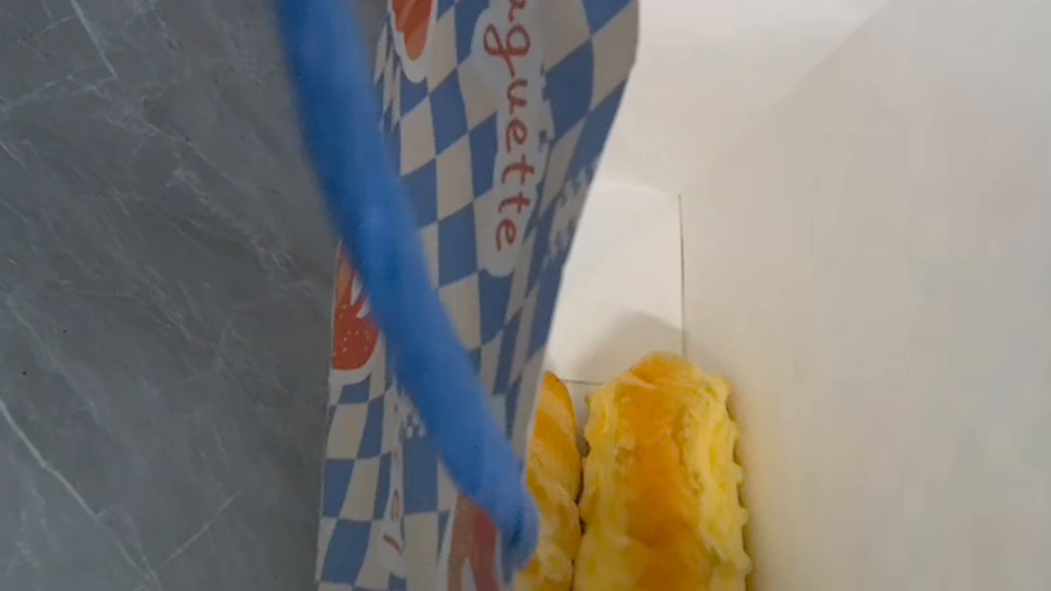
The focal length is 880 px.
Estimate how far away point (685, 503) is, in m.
0.294
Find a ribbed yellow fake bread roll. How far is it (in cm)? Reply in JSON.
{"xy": [660, 565], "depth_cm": 28.8}
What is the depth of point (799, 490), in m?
0.290
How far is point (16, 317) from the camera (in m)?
0.331
